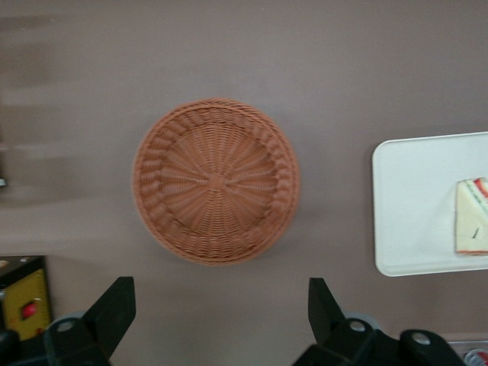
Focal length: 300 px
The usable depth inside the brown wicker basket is 45 mm.
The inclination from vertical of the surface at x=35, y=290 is 1 degree.
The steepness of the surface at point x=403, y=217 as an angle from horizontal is 0 degrees.
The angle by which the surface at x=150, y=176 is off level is 53 degrees.
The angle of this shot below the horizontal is 83 degrees.
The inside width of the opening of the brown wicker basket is 275 mm.
